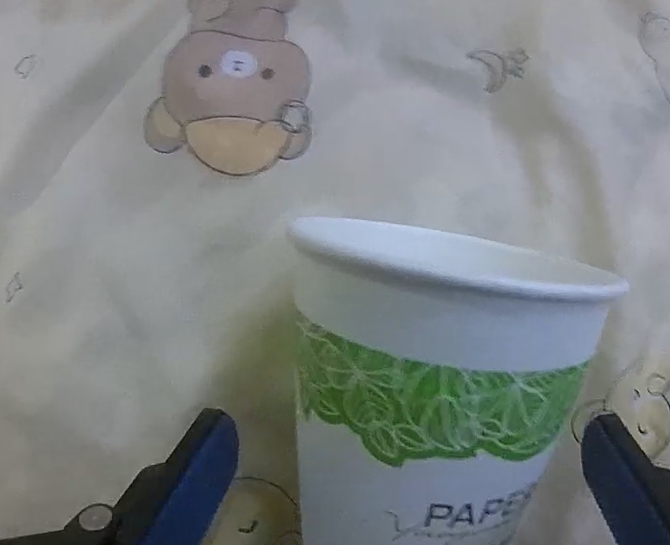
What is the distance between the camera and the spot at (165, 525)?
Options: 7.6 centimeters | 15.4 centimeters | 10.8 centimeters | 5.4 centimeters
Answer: 7.6 centimeters
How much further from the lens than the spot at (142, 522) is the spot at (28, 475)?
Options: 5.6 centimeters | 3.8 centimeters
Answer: 3.8 centimeters
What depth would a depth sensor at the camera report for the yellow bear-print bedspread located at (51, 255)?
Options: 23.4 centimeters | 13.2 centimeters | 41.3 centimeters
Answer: 13.2 centimeters
